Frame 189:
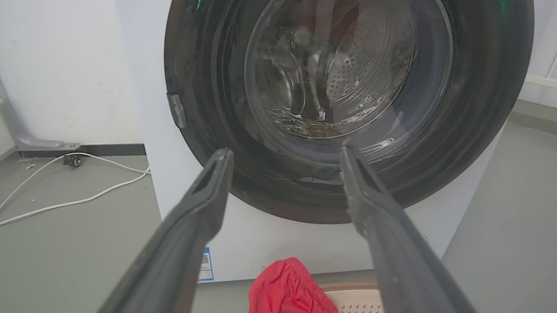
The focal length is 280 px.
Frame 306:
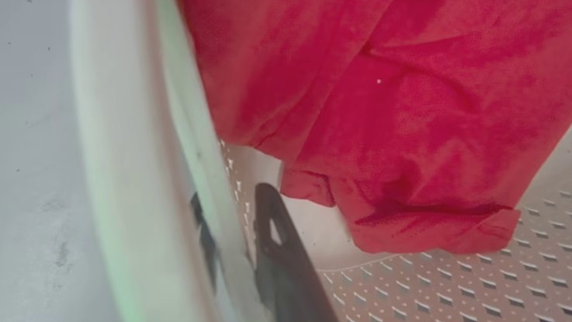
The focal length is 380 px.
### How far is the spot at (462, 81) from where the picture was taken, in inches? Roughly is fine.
8 inches

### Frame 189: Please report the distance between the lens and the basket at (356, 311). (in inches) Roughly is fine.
20 inches

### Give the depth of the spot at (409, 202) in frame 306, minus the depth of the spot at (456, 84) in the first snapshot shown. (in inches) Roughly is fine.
-7 inches

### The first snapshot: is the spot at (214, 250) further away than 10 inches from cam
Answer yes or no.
yes

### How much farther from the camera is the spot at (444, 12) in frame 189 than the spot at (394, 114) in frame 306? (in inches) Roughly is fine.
5 inches

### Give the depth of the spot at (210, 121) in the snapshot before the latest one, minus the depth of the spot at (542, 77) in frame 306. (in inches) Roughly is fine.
8 inches

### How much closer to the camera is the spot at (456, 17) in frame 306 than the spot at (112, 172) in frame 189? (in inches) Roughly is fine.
36 inches

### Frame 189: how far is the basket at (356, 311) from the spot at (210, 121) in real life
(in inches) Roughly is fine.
17 inches

